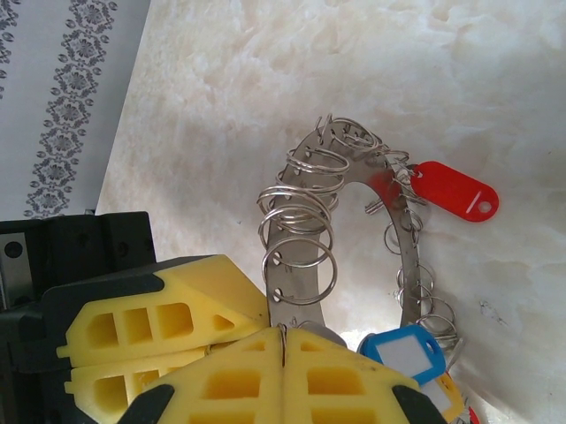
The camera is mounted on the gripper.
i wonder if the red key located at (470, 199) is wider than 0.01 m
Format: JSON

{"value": true}

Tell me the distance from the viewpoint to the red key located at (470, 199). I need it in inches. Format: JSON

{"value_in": 7.6}

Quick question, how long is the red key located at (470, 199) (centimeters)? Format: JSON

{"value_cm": 4.9}

